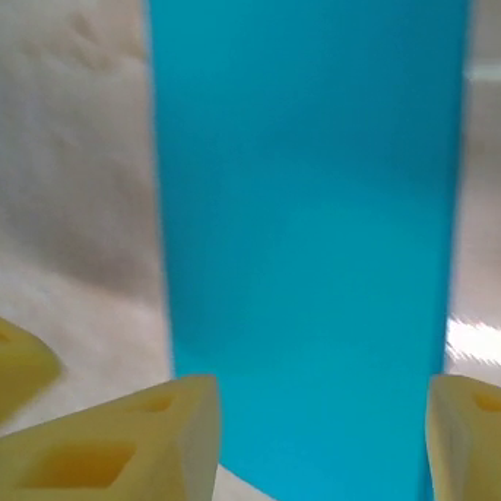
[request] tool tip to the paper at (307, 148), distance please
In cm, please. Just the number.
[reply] 6.4
